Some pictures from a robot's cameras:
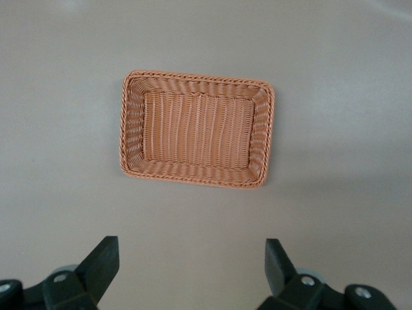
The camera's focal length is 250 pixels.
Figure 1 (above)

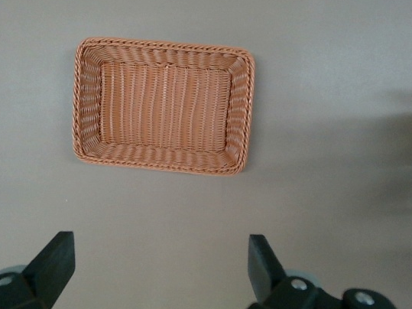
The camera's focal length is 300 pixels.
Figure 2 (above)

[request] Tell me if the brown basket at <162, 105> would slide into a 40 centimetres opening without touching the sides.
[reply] Yep.
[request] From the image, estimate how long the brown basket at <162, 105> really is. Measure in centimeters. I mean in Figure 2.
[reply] 34
